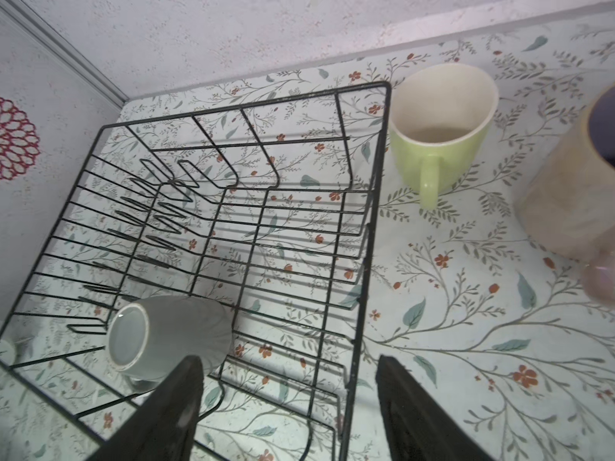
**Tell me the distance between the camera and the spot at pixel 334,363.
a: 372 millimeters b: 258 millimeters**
b

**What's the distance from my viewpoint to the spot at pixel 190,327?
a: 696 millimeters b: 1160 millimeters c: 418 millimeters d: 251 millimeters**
d

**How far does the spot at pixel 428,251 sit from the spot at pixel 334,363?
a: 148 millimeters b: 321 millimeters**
a

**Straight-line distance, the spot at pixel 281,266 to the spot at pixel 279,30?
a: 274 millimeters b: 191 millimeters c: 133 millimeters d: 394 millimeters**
d

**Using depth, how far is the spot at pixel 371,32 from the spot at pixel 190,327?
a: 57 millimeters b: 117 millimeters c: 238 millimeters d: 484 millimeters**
d

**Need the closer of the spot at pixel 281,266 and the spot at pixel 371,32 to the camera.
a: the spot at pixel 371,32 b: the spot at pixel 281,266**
b

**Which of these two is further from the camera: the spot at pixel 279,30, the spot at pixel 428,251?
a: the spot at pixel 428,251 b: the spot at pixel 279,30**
b

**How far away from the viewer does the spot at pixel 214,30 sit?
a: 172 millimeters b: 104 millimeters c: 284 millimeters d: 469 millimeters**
d

